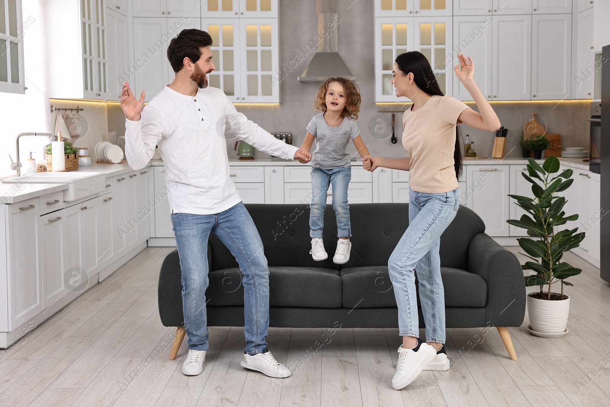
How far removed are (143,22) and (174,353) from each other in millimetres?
4103

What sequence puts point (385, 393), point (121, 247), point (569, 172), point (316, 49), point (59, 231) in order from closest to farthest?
point (385, 393)
point (569, 172)
point (59, 231)
point (121, 247)
point (316, 49)

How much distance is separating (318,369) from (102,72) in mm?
3774

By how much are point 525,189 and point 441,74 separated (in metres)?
1.44

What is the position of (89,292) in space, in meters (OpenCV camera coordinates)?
(-1.62, 0.67, 4.36)

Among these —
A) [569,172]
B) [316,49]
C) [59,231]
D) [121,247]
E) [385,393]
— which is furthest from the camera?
[316,49]

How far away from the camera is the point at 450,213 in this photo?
2.60 m

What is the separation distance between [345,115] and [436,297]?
1.11m

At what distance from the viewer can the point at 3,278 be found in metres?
3.12

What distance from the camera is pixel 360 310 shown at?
295cm

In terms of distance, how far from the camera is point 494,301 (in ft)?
9.50

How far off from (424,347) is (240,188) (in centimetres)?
359

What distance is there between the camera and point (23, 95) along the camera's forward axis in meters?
4.64

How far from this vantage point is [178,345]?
302cm

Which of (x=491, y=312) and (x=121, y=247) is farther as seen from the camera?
(x=121, y=247)

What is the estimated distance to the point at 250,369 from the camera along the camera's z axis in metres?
2.88

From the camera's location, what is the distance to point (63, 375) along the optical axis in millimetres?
2822

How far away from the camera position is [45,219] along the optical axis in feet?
11.6

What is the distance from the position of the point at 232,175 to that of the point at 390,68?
1970 millimetres

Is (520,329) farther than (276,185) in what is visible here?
No

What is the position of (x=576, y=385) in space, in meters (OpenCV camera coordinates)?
(1.24, 0.83, 2.65)

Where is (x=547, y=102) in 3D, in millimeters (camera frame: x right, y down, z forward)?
(2631, -1091, 6281)

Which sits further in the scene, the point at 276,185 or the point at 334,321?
the point at 276,185
